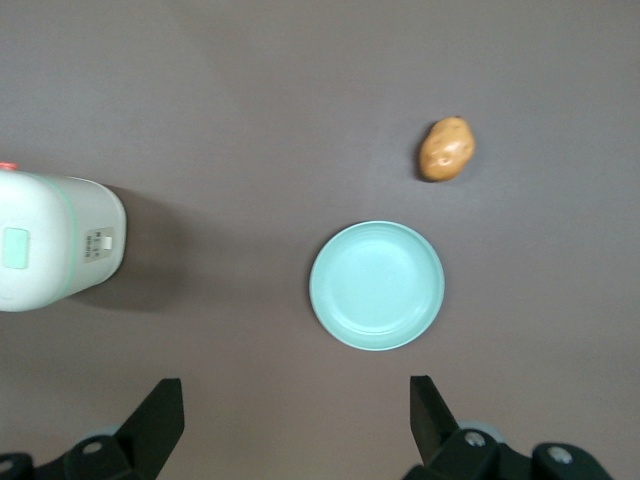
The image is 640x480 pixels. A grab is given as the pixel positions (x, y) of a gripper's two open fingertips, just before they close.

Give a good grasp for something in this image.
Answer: [[419, 135], [468, 166]]

